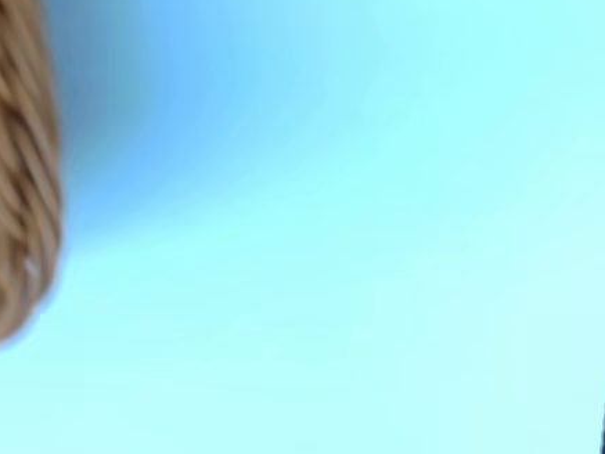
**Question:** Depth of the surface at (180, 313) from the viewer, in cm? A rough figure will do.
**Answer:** The depth is 28 cm.

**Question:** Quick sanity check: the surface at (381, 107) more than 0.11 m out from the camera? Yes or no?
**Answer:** Yes.

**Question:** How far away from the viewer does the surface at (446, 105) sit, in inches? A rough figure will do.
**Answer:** About 10 in from the camera.

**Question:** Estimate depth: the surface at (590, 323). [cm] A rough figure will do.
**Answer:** Its depth is about 28 cm.

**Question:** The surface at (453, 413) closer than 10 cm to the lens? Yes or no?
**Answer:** No.

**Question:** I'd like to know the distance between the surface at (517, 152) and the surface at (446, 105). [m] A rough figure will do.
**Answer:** It comes to 0.03 m.

